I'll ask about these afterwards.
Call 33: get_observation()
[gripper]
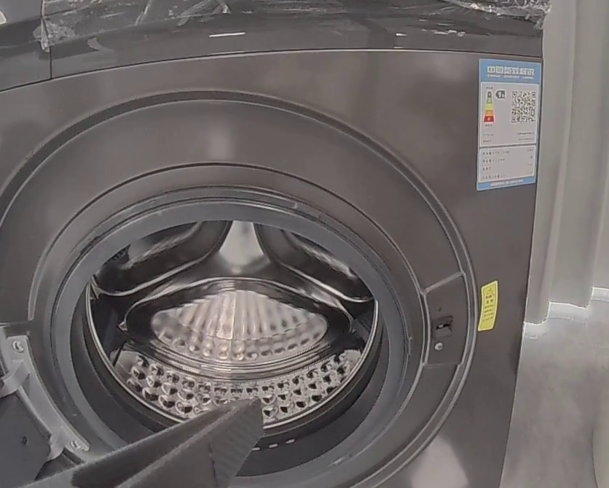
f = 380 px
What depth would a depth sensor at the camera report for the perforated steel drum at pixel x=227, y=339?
In camera coordinates, the perforated steel drum at pixel x=227, y=339 has a depth of 24.5 inches.

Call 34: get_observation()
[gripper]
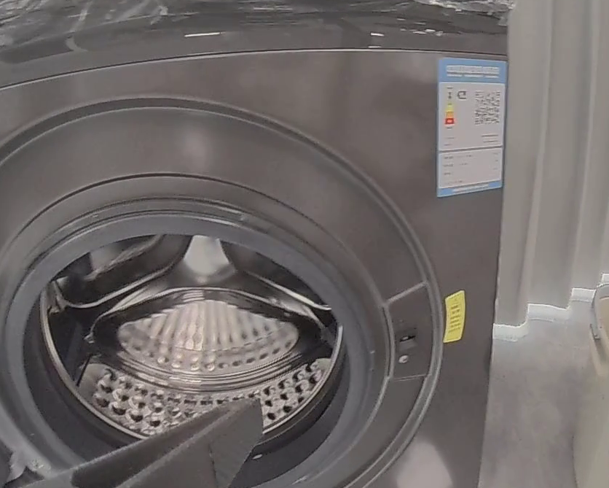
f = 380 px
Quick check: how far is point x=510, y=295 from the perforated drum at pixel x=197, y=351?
A straight line from point x=510, y=295 to the perforated drum at pixel x=197, y=351 would be 31.7 inches long.

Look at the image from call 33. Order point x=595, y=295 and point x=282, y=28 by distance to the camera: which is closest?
Point x=595, y=295 and point x=282, y=28 differ in depth, and the closer of them is point x=282, y=28.

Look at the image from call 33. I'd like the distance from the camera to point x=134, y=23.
The camera sees point x=134, y=23 at a depth of 8.6 inches.

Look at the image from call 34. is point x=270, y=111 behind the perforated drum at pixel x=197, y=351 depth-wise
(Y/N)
N

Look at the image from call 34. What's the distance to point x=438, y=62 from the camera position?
The depth of point x=438, y=62 is 9.6 inches.

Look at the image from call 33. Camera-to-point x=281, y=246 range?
From the lens, point x=281, y=246 is about 23.4 inches away.

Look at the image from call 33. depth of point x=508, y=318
The depth of point x=508, y=318 is 13.7 inches.

